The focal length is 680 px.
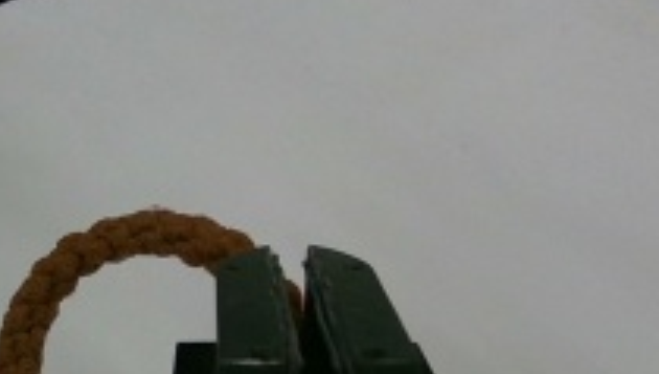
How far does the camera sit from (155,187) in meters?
0.25

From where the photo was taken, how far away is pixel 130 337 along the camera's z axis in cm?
20.6

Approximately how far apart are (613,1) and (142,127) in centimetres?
22.4

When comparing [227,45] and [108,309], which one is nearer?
[108,309]

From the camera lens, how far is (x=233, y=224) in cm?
24.2

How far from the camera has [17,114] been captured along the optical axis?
0.28 meters

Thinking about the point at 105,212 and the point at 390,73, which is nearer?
the point at 105,212

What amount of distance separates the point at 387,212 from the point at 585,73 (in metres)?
0.12

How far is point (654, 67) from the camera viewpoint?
1.017ft

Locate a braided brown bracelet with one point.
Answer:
(42, 303)

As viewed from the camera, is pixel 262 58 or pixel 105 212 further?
pixel 262 58

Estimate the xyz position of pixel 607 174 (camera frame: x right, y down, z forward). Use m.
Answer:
(0.099, -0.004, 0.265)

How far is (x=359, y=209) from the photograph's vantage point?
24.9cm

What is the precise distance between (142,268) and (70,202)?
4.6 cm

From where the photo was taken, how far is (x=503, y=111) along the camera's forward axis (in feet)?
0.95

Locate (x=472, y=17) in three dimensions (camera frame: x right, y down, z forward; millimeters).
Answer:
(64, -77, 336)

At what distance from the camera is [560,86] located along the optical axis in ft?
0.99
